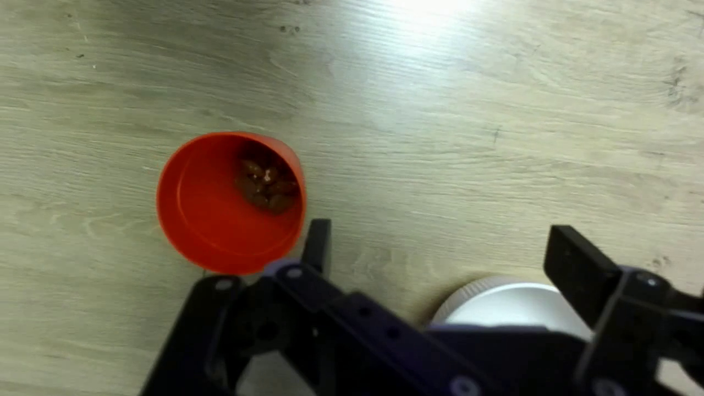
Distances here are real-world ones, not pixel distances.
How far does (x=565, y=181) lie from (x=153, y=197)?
359 mm

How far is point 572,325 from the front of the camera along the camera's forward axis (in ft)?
1.11

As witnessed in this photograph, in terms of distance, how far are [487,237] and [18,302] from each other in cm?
42.3

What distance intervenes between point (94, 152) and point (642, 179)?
47.3cm

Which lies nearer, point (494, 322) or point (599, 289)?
point (599, 289)

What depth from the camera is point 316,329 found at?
9.8 centimetres

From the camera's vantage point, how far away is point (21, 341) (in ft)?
1.21

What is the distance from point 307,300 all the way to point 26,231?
365 mm

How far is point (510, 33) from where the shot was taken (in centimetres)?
33.0

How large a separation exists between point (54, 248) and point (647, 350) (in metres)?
0.42

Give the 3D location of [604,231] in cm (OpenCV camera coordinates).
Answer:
(22.6, 2.9, 36.7)

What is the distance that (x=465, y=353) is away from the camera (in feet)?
0.28

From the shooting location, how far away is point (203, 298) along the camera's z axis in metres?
0.10

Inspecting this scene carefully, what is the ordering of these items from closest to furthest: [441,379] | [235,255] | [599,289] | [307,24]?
1. [441,379]
2. [599,289]
3. [235,255]
4. [307,24]

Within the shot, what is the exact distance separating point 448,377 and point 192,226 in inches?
8.27

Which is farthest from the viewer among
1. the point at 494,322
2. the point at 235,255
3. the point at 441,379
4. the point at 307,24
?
the point at 494,322

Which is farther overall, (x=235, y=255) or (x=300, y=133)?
(x=300, y=133)

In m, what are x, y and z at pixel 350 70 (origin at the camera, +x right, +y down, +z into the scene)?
(-0.004, -0.106, 0.331)

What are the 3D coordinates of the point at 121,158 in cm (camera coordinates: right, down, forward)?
(-19.5, -3.4, 33.7)

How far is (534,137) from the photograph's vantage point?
13.69 inches

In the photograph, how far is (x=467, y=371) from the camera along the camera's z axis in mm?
72

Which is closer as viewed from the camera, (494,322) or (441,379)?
(441,379)

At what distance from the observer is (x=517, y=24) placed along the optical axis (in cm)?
32.9
